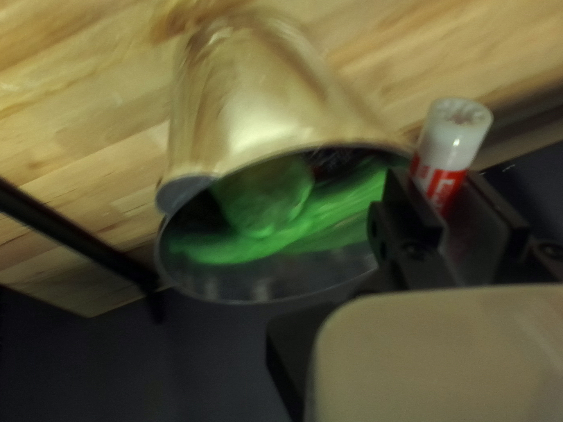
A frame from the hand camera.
the red-and-white stick further from lens than the spot at pixel <149, 192>
no
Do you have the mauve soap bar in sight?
no
Pick the nearer of the spot at pixel <378, 283> and the spot at pixel <212, 340>. Tell me briefly.
The spot at pixel <378, 283> is nearer the lens.
How far is the spot at pixel <159, 22> from where the picture was taken? Tell me briefly.
I'd estimate 300 millimeters.
